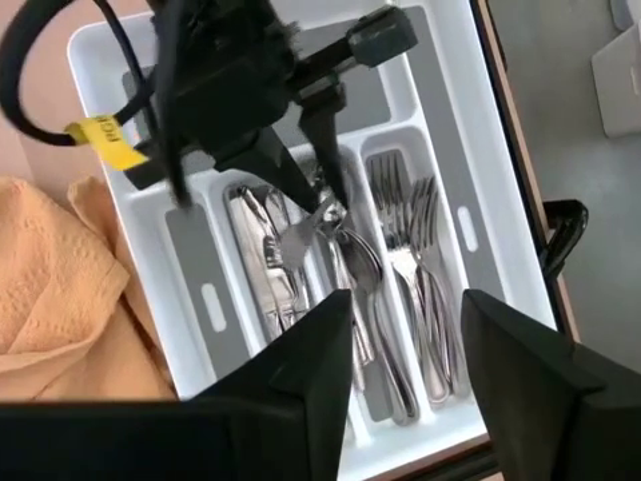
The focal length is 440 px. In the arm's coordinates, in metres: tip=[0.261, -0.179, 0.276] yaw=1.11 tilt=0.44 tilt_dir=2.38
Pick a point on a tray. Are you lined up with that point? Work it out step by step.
Tray: pixel (115, 80)
Going straight down, the gripper lands at: (334, 282)
Gap right in the picture ≈ -0.179 m
Gap up in the picture ≈ 0.160 m
Picture right, in the arm's axes = (cos(yaw), sin(yaw)) = (cos(1.11), sin(1.11)) = (0.445, 0.896)
Picture up, in the arm's axes = (-sin(yaw), cos(yaw)) = (-0.896, 0.445)
Move = gap right × picture right + gap up × picture up = -0.179 × (0.445, 0.896) + 0.160 × (-0.896, 0.445) = (-0.223, -0.089) m
New position = tip + move = (0.261, -0.179) + (-0.223, -0.089) = (0.038, -0.268) m
Distance to move = √((-0.223)² + (-0.089)²) = 0.240 m
Lined up (within 0.02 m)? 0.240 ≥ 0.02, so no
